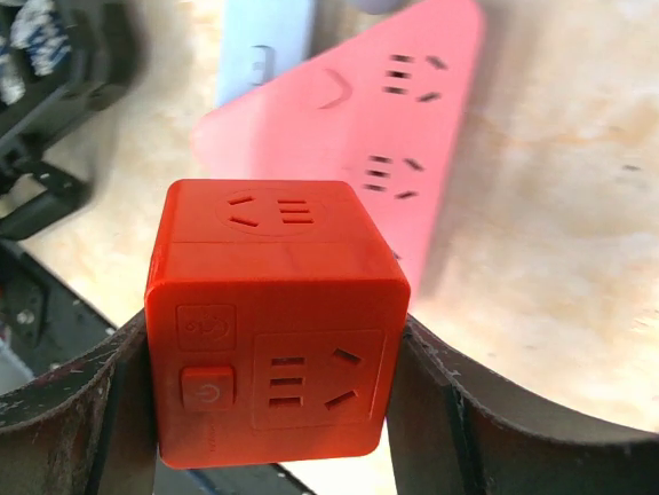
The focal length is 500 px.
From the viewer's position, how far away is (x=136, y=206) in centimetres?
35.0

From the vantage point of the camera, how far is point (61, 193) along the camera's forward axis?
35.0cm

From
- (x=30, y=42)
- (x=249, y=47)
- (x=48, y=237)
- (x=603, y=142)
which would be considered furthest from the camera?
(x=48, y=237)

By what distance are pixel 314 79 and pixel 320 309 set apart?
133 millimetres

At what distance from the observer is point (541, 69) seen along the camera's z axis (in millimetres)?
215

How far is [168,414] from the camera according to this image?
11.2 cm

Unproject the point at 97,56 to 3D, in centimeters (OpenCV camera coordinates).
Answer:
(-13.2, -10.8, 27.0)

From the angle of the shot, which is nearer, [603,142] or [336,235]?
[336,235]

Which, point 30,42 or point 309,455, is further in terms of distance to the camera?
point 30,42

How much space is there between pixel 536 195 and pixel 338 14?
5.14 inches

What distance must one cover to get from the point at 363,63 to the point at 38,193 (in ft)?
1.03

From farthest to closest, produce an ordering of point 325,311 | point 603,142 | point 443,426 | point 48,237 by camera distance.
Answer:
point 48,237 > point 603,142 > point 325,311 > point 443,426

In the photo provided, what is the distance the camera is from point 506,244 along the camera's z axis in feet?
0.78

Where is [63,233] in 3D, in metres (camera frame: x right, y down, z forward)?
(-0.224, -0.012, 0.399)

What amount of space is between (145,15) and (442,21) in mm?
204

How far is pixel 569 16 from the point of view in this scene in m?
0.21

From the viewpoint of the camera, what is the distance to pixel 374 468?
0.30 metres

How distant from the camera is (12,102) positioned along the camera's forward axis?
1.052ft

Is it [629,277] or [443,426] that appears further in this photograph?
[629,277]

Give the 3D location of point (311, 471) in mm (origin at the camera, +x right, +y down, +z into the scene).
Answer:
(-12, 149, 329)

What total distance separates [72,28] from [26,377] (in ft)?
1.21

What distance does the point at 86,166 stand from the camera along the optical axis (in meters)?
0.37
